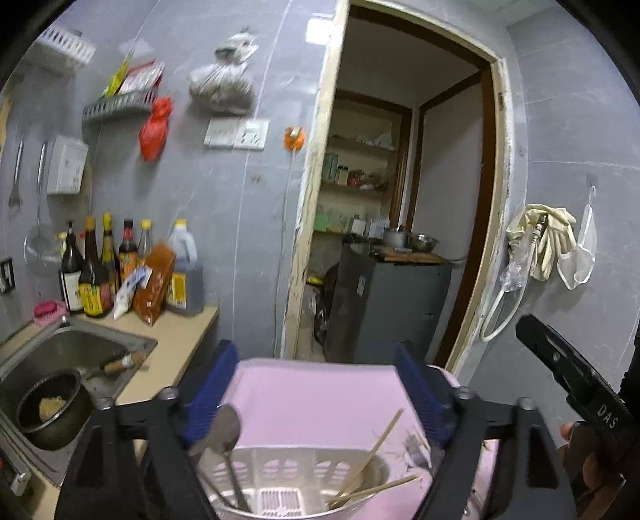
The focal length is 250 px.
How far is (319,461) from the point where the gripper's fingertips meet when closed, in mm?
168

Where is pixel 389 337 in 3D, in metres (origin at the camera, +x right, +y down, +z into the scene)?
(0.393, 0.311, 1.244)

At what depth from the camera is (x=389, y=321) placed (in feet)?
3.97

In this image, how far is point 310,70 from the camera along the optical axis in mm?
528

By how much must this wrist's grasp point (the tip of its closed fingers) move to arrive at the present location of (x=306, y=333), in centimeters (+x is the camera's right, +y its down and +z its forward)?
(-6.9, 36.4, 163.0)

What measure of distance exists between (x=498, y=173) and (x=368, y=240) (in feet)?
3.94

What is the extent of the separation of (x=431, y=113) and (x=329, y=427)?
2.04m

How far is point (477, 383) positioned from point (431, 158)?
148.0 cm

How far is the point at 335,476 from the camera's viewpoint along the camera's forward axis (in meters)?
0.21

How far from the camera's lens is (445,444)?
61 millimetres

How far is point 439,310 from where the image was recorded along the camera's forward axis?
1259 millimetres

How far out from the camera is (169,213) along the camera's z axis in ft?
2.00

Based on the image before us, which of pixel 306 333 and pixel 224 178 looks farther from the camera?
pixel 306 333

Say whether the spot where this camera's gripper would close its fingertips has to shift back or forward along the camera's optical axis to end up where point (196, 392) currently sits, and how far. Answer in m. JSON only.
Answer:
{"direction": "back", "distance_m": 0.055}

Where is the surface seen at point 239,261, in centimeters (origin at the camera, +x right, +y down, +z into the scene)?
(-21.6, -4.9, 67.7)

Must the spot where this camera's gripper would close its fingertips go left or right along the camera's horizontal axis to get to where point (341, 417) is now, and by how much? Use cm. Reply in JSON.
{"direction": "right", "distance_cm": 4.4}

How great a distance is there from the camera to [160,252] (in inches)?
21.77

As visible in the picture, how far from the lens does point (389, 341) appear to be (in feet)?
4.11

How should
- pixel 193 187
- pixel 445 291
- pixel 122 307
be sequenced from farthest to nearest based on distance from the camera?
1. pixel 445 291
2. pixel 193 187
3. pixel 122 307

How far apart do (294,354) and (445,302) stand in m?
0.94

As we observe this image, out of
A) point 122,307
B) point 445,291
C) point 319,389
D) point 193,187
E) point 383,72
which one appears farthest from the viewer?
point 383,72

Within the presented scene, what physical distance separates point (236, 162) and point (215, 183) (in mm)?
82

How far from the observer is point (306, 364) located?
492 millimetres

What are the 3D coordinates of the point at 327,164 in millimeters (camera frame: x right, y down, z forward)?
(90, -916, 1830)

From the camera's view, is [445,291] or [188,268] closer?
[188,268]

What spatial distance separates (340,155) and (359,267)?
1144 millimetres

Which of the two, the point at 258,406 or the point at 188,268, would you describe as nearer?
the point at 258,406
